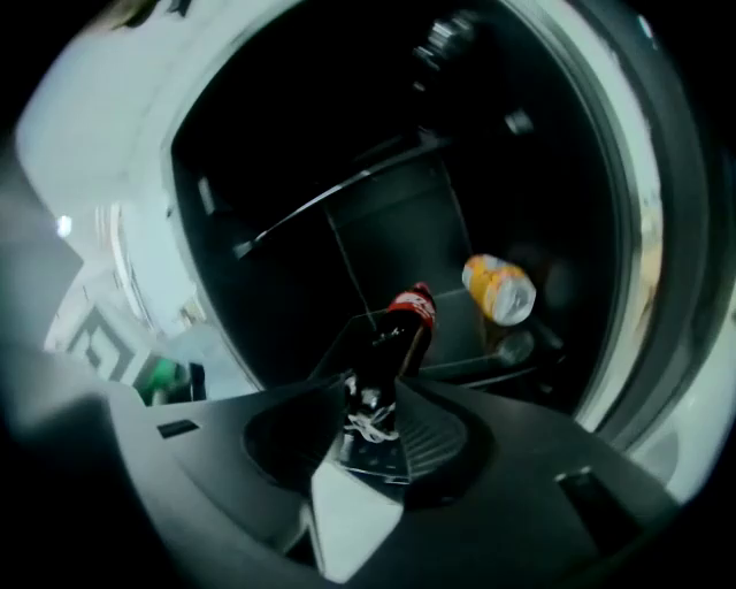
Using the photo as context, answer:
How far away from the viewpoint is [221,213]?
167 millimetres

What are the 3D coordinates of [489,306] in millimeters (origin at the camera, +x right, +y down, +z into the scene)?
(139, 18, 174)

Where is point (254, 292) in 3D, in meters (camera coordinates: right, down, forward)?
(-0.145, 0.002, 0.199)

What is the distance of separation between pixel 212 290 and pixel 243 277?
1.71 inches

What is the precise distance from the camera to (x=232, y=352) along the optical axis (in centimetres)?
15.7

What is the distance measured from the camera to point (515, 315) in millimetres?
160

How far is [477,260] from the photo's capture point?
22.4cm

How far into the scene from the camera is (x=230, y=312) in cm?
16.4

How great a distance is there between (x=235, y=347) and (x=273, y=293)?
90 mm

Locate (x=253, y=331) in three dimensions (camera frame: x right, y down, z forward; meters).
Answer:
(-0.139, 0.050, 0.185)

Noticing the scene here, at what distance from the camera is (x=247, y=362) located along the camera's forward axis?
168mm

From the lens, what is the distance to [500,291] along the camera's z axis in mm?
162

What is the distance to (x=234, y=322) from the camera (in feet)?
0.540

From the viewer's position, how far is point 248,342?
0.176 m

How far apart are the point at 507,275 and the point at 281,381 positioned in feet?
0.990
